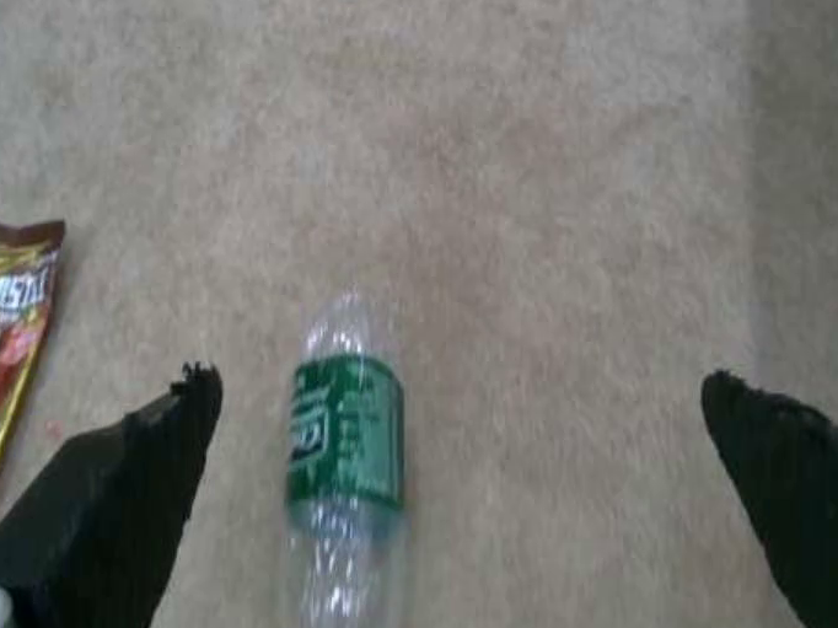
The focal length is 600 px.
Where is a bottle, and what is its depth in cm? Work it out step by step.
Location: (344, 478)
Edge pixels: (286, 533), (405, 539)
Size in the image = √((405 − 286)² + (539 − 533)²) = 119 px
Actual size ≈ 5.6 cm
Depth = focal length × actual size ÷ size in the image = 600 × 5.6 ÷ 119 = 28.2 cm
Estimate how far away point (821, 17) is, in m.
0.482
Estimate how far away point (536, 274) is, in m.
0.384
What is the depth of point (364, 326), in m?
0.291
